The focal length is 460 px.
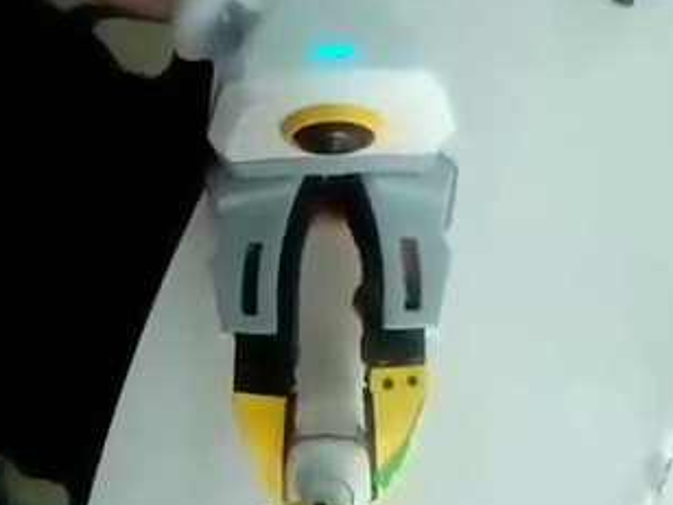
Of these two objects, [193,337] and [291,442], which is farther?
[193,337]

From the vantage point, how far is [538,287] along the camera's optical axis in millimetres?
242

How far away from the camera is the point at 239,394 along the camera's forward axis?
16.0cm

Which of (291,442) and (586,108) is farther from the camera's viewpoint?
(586,108)

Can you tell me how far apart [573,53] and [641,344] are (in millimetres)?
192

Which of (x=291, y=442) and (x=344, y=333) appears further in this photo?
(x=344, y=333)

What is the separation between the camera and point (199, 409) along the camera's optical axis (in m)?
0.23

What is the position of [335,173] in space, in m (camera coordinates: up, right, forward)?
(0.030, 0.000, 0.173)

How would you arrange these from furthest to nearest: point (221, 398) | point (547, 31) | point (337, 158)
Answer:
point (547, 31)
point (221, 398)
point (337, 158)

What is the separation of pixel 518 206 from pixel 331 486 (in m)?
0.19

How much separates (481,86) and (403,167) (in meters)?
0.13

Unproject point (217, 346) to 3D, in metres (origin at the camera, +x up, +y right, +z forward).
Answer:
(-0.049, -0.063, 0.235)

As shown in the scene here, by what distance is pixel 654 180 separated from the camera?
0.25 metres

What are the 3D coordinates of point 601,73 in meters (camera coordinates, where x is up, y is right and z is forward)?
(0.124, 0.176, 0.259)

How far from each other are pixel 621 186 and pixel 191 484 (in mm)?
311

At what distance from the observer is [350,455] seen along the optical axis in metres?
0.14

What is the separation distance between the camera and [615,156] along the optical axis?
25.2 cm

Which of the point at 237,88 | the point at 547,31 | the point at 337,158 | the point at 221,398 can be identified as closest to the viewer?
the point at 237,88

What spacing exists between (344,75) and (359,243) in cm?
8.8

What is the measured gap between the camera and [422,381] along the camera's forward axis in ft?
0.53

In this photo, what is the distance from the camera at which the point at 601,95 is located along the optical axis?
25.7 cm

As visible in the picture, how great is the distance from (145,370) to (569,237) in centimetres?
25.1

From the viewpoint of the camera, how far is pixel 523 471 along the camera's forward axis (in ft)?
0.75
